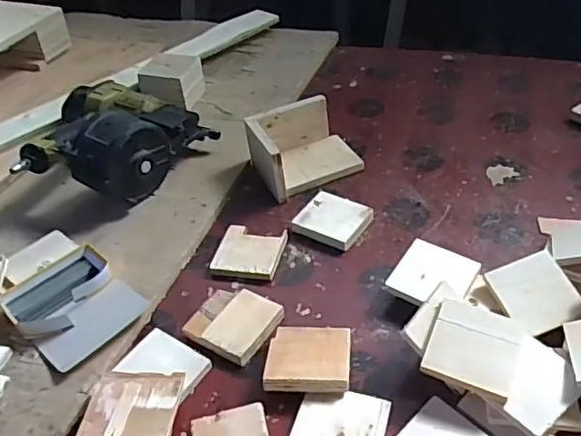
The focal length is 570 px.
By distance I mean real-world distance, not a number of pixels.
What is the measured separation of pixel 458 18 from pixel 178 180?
1.53 metres

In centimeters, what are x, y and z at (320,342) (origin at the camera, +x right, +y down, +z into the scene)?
(3.4, 14.0, 65.2)

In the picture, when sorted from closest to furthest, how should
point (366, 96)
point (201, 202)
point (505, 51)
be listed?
point (201, 202) → point (366, 96) → point (505, 51)

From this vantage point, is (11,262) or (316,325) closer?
(316,325)

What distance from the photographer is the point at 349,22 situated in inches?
82.96

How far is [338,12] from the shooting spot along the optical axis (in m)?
2.10

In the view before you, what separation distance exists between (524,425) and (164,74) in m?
0.84

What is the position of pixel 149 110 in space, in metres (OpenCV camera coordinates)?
(-0.235, -0.179, 0.970)

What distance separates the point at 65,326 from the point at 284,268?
27.6cm

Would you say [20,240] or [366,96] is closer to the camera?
[20,240]

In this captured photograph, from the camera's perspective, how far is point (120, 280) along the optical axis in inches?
30.13

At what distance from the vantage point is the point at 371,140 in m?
0.98

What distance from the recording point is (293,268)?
77.7cm

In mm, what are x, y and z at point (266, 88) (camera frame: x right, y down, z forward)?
(-47, -258, 1137)

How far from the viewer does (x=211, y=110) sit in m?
1.07

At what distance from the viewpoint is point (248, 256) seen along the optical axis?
780 millimetres

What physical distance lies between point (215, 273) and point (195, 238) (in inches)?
3.25

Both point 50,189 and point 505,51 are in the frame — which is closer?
point 50,189

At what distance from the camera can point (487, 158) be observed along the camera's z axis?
90.7 cm

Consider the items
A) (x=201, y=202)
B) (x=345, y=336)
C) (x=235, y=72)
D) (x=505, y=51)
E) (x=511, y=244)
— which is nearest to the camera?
(x=345, y=336)

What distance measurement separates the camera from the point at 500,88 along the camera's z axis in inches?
41.96

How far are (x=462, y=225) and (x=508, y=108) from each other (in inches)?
13.12

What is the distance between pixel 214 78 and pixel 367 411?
2.589 ft
